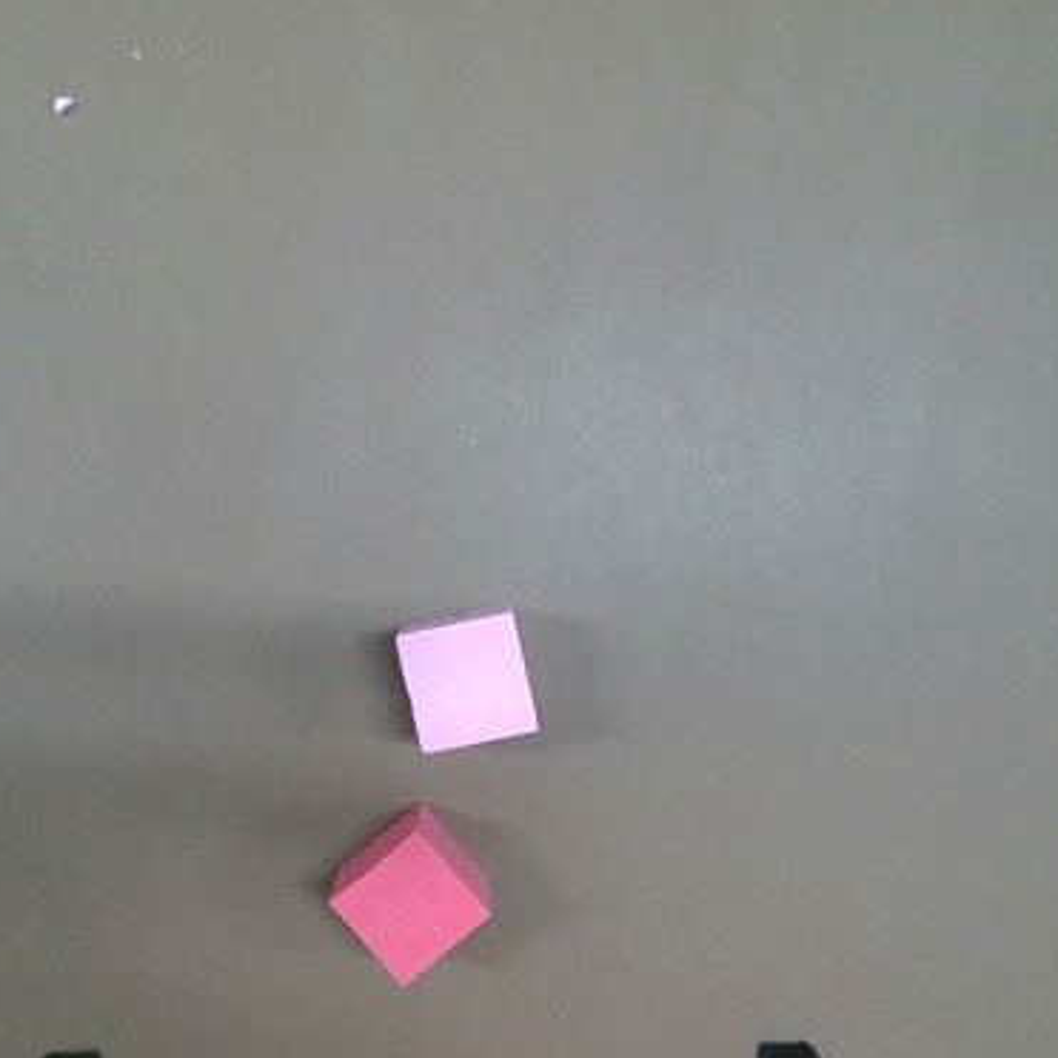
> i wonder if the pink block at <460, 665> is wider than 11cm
no
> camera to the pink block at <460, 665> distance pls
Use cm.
54cm
